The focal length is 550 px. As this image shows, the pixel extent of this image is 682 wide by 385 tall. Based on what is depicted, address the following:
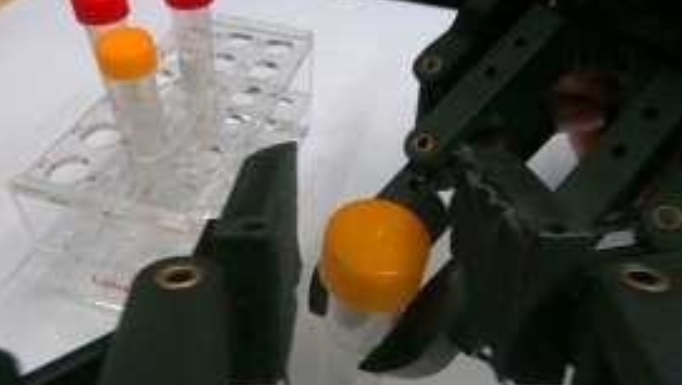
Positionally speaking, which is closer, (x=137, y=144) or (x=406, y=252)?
(x=406, y=252)

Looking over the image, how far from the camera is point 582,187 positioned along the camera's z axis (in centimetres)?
11.3

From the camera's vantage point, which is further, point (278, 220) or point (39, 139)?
point (39, 139)

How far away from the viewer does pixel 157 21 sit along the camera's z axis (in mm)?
446

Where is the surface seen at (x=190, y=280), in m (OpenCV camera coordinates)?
(-0.020, 0.012, 0.073)

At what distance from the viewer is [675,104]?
0.366 ft

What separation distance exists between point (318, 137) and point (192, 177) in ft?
0.47

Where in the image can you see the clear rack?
[106, 280]

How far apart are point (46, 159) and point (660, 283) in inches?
8.77

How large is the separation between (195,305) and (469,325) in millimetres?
72

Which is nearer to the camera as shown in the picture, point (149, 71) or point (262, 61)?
point (149, 71)

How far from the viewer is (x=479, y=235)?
87 mm

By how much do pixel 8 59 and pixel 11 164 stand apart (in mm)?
125

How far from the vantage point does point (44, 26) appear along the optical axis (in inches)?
16.93

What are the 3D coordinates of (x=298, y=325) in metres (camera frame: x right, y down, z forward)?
(-0.020, 0.061, 0.255)

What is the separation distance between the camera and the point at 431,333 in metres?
0.12

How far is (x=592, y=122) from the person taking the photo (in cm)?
16.6

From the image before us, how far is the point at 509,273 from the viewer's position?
0.08 metres
